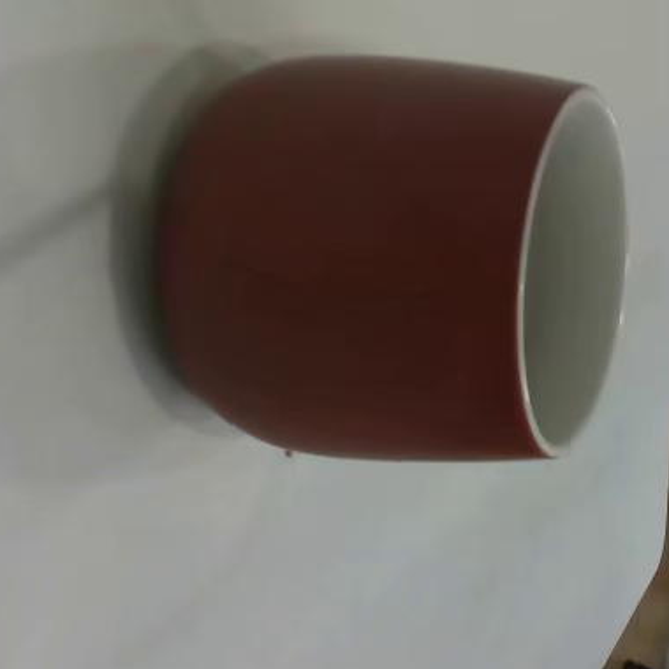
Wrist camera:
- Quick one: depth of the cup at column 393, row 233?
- 20.5 cm, roughly.
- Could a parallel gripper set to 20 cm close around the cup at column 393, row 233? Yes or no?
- Yes.
